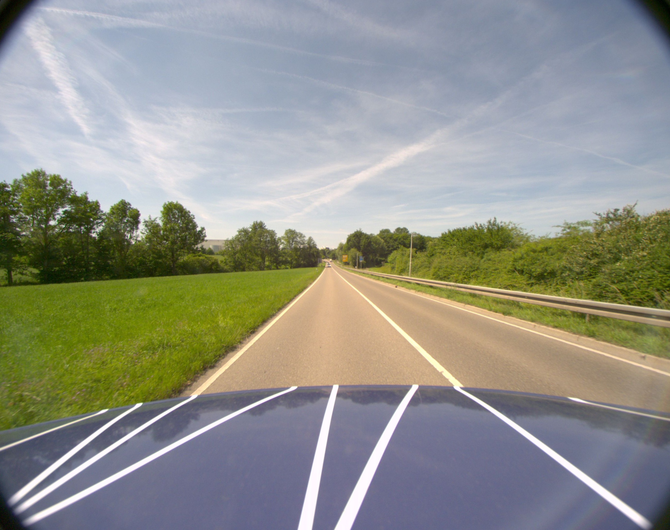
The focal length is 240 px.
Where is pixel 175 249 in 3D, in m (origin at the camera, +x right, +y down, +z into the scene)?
(-34.15, -3.94, 50.12)

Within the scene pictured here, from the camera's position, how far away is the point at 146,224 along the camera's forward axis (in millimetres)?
49121

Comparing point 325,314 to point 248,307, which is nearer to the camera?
point 325,314

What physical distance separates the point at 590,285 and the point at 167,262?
212ft

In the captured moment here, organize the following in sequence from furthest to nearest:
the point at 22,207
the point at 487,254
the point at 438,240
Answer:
the point at 22,207 → the point at 438,240 → the point at 487,254

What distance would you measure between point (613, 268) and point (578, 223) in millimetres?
8800

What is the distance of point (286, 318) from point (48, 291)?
24805 mm

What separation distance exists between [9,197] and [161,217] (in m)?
21.1

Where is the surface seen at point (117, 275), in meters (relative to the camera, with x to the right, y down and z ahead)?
(-41.21, 1.50, 44.23)

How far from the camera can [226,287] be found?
19.7 meters

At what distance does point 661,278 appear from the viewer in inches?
271

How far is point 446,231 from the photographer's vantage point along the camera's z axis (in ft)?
87.4

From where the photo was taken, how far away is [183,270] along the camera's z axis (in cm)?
5664

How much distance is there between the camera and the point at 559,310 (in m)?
5.84

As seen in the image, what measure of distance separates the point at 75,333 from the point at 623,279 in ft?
53.2

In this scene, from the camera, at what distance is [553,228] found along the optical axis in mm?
15204

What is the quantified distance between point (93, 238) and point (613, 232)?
6622 centimetres

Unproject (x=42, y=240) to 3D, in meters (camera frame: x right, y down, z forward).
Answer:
(-40.62, -3.78, 32.52)

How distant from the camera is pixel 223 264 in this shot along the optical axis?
71277 millimetres

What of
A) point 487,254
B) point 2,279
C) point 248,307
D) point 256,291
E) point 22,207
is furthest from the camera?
point 2,279

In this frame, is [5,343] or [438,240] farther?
[438,240]

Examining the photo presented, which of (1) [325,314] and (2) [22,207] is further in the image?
(2) [22,207]

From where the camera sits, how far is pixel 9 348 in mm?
4820
